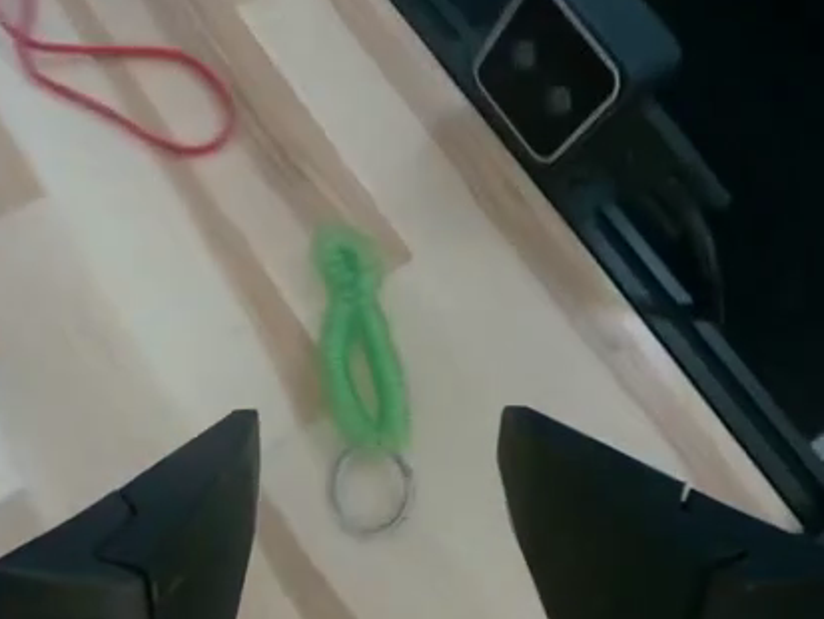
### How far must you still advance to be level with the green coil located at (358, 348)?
0.083 meters

